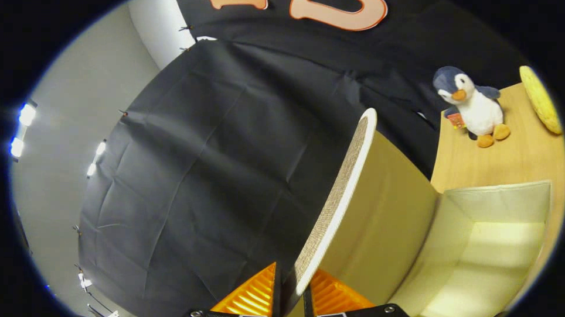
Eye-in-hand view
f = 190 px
Find the depth of the spot at column 299, row 199. Measure in centimetres.
Answer:
68 cm
Can you tell if the spot at column 368, row 54 is closer to the camera than the spot at column 358, row 81?
Answer:
Yes
Distance of the spot at column 343, row 48 from the lens? Measure in centimetres.
Answer:
61 cm
